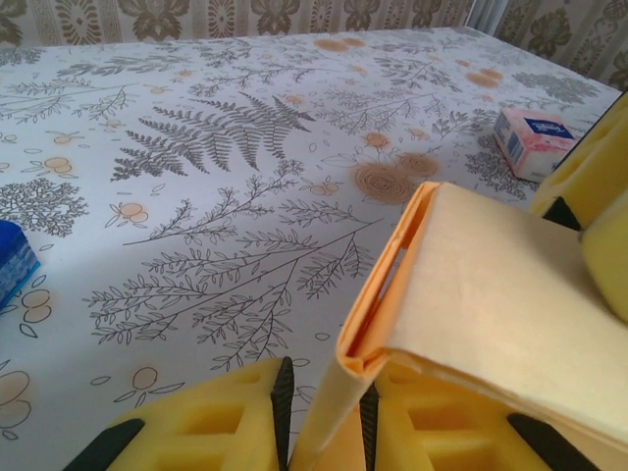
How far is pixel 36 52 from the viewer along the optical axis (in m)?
0.31

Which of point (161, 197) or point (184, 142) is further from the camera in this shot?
point (184, 142)

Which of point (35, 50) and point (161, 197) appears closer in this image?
point (161, 197)

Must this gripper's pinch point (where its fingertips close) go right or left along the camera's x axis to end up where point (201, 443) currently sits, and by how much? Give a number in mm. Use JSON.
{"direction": "left", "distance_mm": 19}

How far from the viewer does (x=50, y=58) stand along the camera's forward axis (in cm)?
30.2

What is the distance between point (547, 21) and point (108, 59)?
25.85 inches

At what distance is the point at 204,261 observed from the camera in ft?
0.59

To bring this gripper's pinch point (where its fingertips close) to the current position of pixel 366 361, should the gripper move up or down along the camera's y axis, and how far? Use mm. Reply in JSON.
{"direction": "up", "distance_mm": 17}

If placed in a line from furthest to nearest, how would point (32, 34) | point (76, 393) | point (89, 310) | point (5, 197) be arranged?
point (32, 34) → point (5, 197) → point (89, 310) → point (76, 393)

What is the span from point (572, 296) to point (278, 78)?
0.34 metres

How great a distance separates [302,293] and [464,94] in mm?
331

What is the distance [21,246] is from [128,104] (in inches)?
6.39

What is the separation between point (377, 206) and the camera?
0.23 meters

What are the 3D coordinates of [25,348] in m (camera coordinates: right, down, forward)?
(-0.106, 0.041, 0.137)

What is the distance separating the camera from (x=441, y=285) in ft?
0.18

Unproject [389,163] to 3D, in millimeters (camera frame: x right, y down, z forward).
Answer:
(51, -52, 274)

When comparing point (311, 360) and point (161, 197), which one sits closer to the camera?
point (311, 360)

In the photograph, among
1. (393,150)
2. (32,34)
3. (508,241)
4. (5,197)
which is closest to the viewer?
(508,241)

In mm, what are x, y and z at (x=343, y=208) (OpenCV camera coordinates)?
(16, -16, 228)

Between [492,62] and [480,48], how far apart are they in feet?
0.18

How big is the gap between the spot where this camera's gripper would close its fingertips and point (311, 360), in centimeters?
6.2

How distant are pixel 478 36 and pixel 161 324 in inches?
25.76

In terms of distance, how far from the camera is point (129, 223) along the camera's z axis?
0.19 metres

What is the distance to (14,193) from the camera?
19.1 cm

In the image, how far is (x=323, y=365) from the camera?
15.2 centimetres

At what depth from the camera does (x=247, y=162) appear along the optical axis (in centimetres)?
24.5

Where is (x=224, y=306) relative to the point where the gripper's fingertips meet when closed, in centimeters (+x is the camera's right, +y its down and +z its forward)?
(-4.2, -0.4, 7.1)
